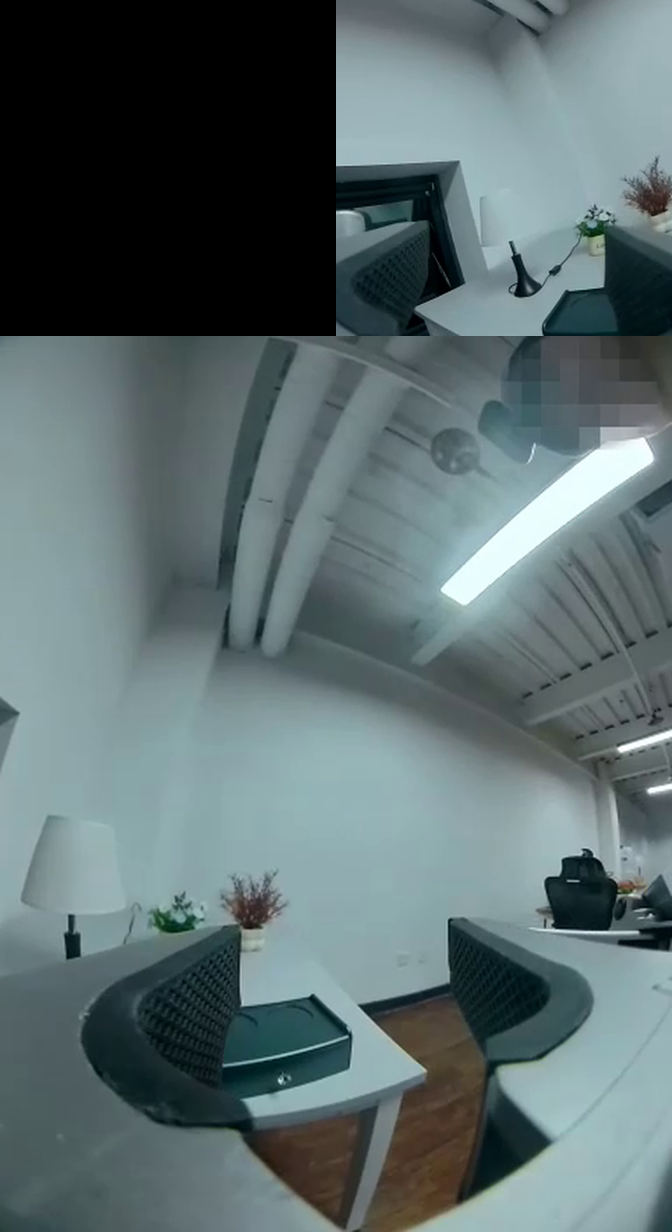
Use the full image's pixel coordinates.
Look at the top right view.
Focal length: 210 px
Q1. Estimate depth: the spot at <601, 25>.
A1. around 1.178 metres

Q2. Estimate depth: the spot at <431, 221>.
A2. around 1.272 metres

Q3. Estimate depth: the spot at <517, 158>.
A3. around 1.478 metres

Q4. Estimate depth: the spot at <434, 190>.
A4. around 1.275 metres

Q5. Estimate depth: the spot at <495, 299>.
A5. around 0.705 metres

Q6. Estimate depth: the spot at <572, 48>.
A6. around 1.376 metres

